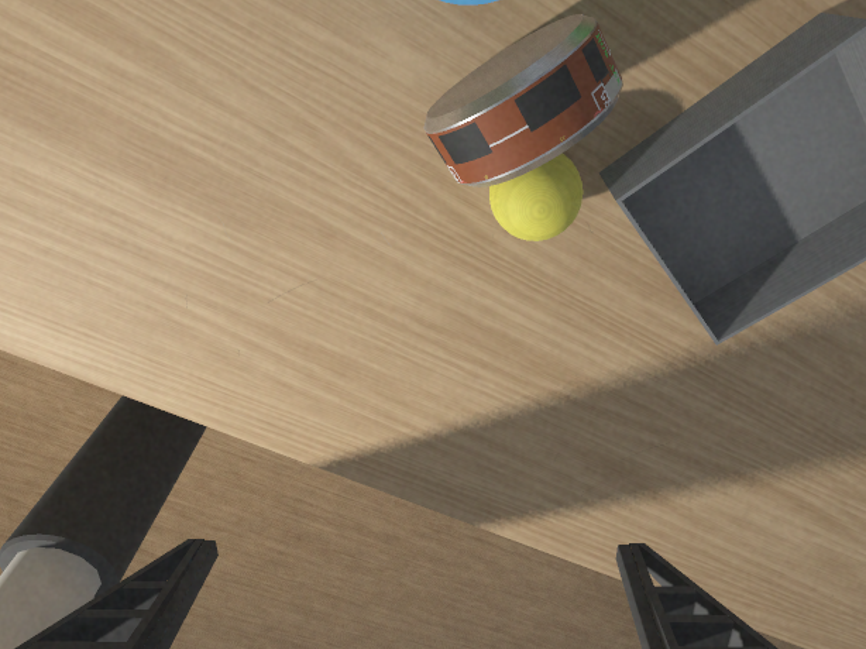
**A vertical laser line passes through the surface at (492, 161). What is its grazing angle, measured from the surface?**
63 degrees

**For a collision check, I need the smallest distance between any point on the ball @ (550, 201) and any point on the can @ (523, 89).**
6 millimetres

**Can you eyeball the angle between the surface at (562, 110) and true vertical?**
72 degrees

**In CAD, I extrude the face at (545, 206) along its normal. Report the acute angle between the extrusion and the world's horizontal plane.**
83 degrees

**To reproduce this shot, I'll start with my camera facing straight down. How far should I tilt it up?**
32 degrees

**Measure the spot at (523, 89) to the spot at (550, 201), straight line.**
71 millimetres

